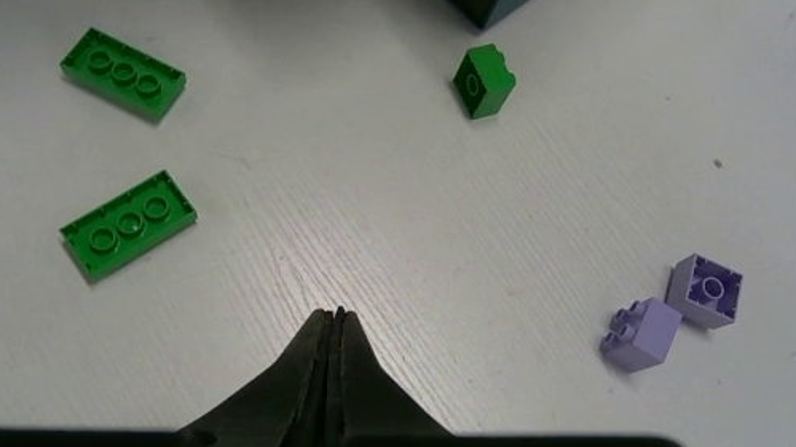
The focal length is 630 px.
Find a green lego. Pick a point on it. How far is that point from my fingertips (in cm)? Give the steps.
Where the fingertips would meet: pixel (334, 326), depth ~ 14.9 cm
Green lego: pixel (122, 230), depth ~ 32.9 cm
Forward = object depth - fingertip depth = 32.9 - 14.9 = 18.0 cm
Right of the fingertips ~ -12.0 cm
Down from the fingertips ~ -3.0 cm
Straight-line distance = sqrt(forward**2 + right**2 + down**2) = sqrt(18.0**2 + (-12.0)**2 + (-3.0)**2) = 21.8 cm
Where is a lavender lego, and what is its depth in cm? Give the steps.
Position in the image: (642, 331)
Opposite edges: (624, 367), (658, 299)
Span in the image = sqrt((658 - 624)**2 + (367 - 299)**2) = 76 px
Physical span ~ 4.3 cm
Distance = focal length * physical span / span in the image = 630 * 4.3 / 76 = 35.6 cm
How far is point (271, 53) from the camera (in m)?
0.394
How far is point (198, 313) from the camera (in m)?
0.331
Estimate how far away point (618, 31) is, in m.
0.443
